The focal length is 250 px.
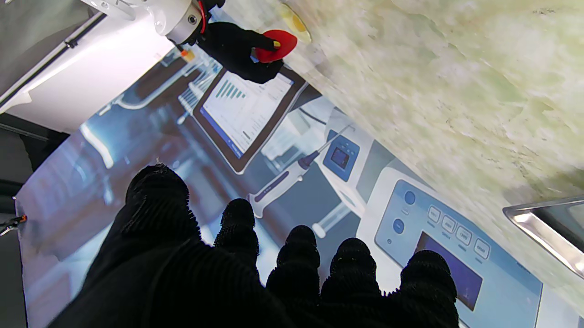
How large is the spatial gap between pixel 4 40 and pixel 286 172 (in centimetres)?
181.4

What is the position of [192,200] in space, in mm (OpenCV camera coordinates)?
(-321, 122, 824)

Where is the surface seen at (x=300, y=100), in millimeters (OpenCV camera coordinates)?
(39, -207, 830)

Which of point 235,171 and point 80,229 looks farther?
point 80,229

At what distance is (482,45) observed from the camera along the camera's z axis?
0.186m

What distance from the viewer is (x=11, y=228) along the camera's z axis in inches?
40.61

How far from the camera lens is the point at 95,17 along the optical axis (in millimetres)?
1190

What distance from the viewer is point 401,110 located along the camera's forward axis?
384mm

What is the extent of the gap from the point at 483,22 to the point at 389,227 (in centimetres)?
49.7

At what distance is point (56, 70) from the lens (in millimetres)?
1191

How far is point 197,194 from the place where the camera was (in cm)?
82.6

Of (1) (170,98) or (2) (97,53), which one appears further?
(2) (97,53)

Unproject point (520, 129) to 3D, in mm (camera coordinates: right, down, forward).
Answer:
(205, -30, 218)

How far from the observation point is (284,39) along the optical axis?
1.392 feet

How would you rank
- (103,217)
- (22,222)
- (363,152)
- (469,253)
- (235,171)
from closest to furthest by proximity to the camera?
(469,253)
(363,152)
(235,171)
(103,217)
(22,222)

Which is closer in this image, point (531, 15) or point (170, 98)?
point (531, 15)

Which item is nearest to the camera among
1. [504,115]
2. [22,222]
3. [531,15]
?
[531,15]

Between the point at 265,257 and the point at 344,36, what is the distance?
1.823 feet

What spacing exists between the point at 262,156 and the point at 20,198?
45.38 inches

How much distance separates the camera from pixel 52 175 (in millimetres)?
1084

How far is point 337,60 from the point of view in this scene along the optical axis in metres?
0.439

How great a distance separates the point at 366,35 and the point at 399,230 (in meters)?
0.449

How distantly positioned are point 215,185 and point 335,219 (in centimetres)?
40.6
